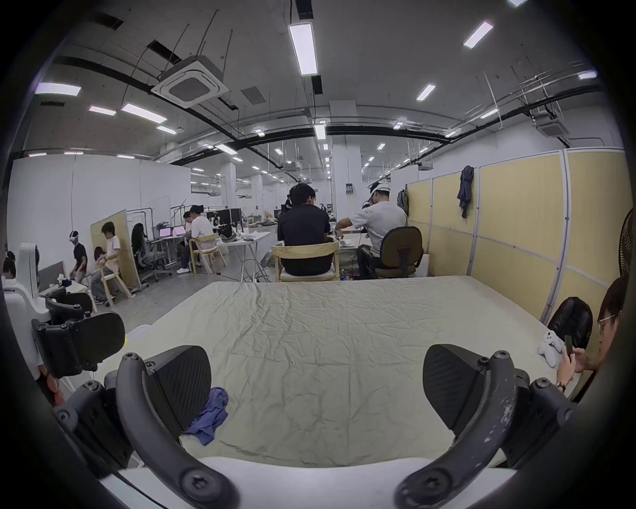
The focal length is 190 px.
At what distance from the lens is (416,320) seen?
2.390ft

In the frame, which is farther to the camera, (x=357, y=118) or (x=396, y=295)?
(x=357, y=118)

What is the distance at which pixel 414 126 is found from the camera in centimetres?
529.9

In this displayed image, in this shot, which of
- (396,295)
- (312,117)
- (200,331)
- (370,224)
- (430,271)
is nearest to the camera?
(200,331)

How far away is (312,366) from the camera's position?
1.793ft

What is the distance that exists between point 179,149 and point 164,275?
614.6 centimetres

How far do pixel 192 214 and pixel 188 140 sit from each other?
18.230 ft

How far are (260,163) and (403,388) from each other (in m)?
8.53

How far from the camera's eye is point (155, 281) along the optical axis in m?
2.67

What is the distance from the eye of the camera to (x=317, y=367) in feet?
1.77

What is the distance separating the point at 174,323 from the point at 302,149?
7.70m

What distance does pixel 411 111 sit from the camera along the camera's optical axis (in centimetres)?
547.3

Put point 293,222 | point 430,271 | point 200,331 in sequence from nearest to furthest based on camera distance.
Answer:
point 200,331 < point 293,222 < point 430,271

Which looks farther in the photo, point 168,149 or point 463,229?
point 168,149

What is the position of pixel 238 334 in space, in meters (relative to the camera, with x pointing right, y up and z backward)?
(-0.344, -0.341, -0.713)

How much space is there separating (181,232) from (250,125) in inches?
199.71

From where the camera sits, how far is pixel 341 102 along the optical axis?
215.01 inches

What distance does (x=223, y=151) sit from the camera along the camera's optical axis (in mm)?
5568

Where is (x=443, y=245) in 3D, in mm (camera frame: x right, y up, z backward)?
(1555, 122, -1997)

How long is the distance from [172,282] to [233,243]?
203.9 centimetres

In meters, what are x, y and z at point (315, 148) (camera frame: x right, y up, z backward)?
(-0.110, 4.261, -6.802)

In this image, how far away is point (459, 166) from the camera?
18.112 ft
